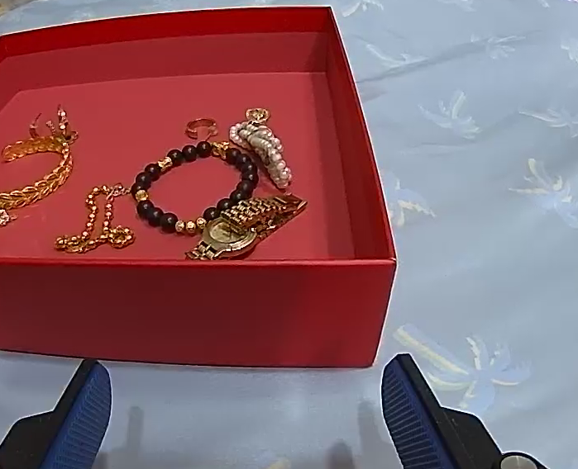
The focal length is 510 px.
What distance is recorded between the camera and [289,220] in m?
0.224

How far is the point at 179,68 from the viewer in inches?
13.36

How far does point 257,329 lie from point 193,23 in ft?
0.803

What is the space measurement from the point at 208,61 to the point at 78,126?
0.101 meters

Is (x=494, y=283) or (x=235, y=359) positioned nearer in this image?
(x=235, y=359)

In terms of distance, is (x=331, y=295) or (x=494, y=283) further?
(x=494, y=283)

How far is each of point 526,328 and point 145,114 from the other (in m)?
0.245

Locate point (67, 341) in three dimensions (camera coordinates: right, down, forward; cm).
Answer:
(-7.5, 3.6, 16.0)

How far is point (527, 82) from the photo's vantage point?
1.105 feet

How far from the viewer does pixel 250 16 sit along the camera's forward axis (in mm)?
318

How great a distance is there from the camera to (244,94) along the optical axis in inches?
12.61

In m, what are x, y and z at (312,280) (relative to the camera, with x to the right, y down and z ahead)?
(0.006, 0.012, 0.139)

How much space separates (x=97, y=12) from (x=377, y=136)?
31.4 cm

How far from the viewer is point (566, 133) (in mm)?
295

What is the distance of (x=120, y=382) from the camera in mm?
160

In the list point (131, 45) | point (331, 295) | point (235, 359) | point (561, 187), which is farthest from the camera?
point (131, 45)

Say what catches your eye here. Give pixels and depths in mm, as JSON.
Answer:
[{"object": "red tray", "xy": [93, 300], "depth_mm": 145}]

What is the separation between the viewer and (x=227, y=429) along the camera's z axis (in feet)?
0.490
